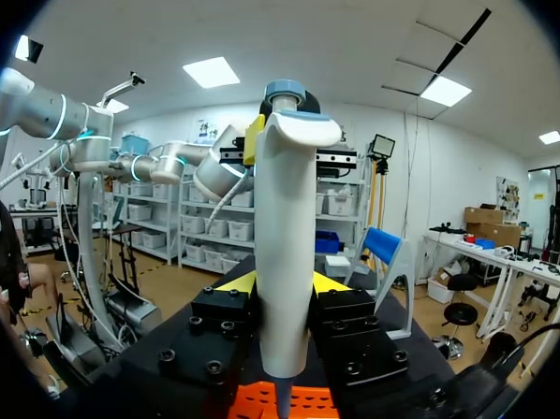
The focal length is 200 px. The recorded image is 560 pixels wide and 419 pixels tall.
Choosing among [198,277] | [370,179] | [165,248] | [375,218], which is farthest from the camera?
[165,248]

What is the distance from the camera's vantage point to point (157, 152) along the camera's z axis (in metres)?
2.643

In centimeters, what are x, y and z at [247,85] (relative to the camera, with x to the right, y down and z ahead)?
(-46.3, -172.3, 234.2)

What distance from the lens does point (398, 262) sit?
363 millimetres

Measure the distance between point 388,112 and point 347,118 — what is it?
0.702 metres

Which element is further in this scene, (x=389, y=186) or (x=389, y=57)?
(x=389, y=186)

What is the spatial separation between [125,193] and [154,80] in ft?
6.313

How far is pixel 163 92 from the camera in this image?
231.3cm

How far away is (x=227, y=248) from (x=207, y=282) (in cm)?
61.3

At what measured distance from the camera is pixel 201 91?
244.2cm

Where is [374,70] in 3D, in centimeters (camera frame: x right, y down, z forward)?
(105.8, -156.1, 163.3)

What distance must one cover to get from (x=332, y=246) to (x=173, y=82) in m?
3.059

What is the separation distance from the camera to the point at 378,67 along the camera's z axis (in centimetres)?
156.3

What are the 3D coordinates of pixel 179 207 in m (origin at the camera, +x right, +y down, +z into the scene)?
(-1.377, -0.021, 2.458)

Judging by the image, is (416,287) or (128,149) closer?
(416,287)

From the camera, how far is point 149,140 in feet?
10.346

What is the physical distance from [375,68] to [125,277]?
3415 millimetres

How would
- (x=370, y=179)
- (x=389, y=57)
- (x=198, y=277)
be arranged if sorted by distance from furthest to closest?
(x=198, y=277), (x=370, y=179), (x=389, y=57)

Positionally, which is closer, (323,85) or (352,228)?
(323,85)

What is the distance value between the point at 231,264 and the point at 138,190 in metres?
2.050

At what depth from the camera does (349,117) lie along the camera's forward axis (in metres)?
2.573

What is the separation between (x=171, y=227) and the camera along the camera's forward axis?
2701 millimetres

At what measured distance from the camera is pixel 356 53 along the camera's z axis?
1.423 metres
